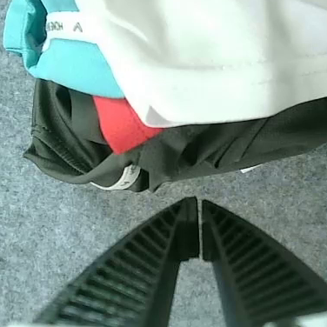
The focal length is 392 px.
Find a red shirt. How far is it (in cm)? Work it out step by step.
Pixel: (122, 123)
Edge pixels: (112, 99), (140, 145)
Span in pixels = √((140 - 112)² + (145 - 99)²) = 54 px
True span ≈ 1.8 cm
Distance = focal length × true span / span in pixels = 392 × 1.8 / 54 = 13.1 cm
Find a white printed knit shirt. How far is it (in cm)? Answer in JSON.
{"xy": [231, 11], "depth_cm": 11.6}
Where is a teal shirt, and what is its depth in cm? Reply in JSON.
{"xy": [57, 55], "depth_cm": 16.0}
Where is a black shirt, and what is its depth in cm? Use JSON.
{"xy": [231, 145], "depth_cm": 20.6}
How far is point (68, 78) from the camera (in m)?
0.149
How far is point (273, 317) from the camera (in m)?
0.081
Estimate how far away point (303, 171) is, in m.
0.218
